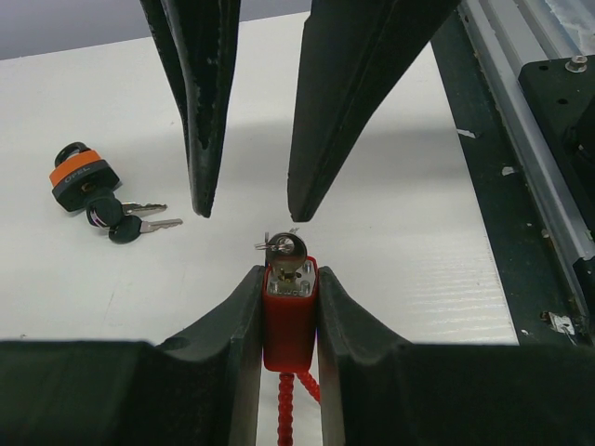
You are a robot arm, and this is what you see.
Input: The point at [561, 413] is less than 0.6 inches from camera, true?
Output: Nope.
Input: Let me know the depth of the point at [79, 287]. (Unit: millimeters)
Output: Depth: 245 millimeters.
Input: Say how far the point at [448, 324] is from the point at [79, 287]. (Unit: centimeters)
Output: I'd say 23.6 centimeters.
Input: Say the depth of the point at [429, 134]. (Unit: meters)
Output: Depth: 0.271 meters.
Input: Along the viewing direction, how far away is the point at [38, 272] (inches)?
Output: 10.2 inches.
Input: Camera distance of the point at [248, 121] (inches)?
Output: The depth is 12.4 inches.
